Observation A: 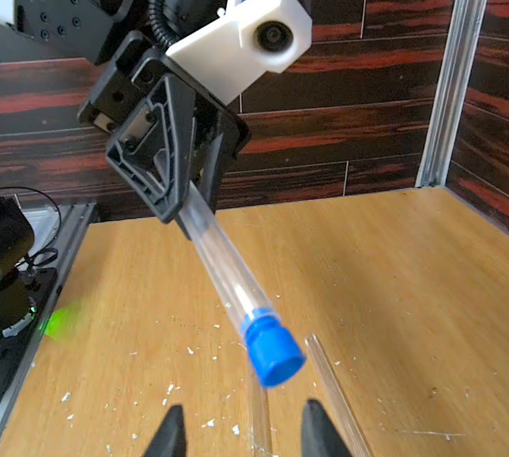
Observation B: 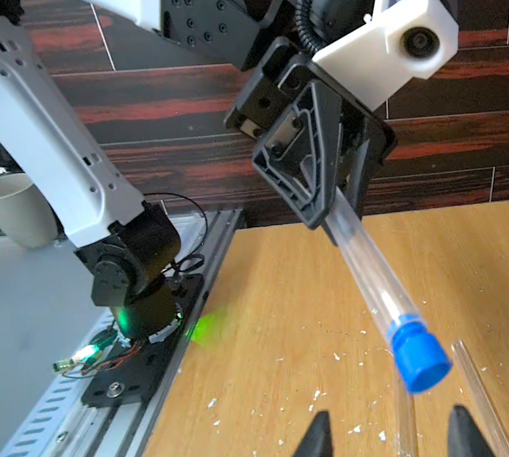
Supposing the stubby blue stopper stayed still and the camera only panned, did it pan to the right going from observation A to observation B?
no
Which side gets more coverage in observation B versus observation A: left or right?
left
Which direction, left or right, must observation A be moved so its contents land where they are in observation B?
right
